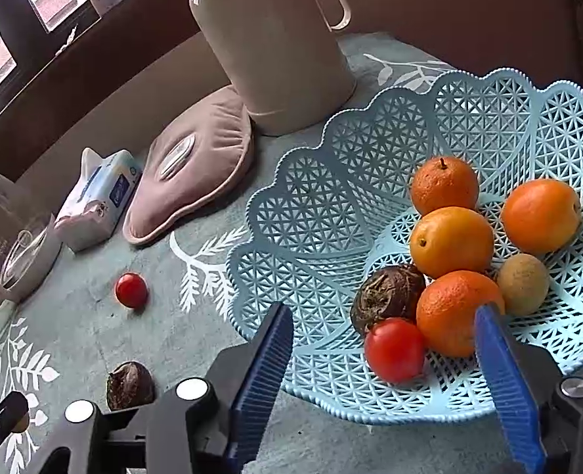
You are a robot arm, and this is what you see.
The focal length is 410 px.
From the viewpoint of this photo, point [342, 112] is 0.260 m away.
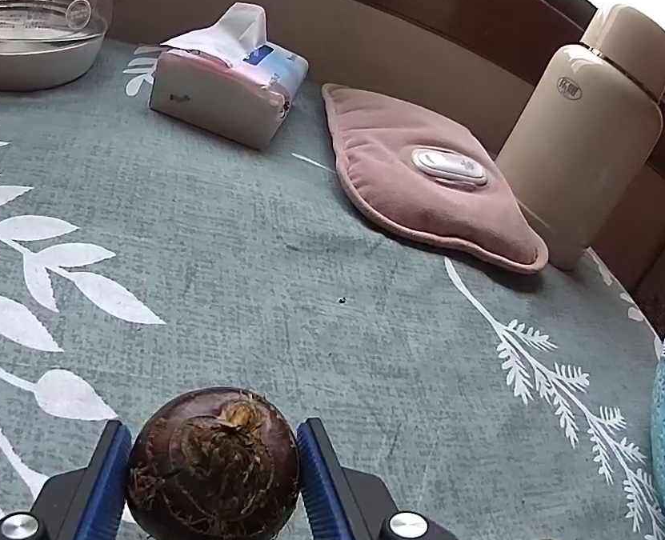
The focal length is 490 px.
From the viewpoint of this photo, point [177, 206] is 0.239 m away.
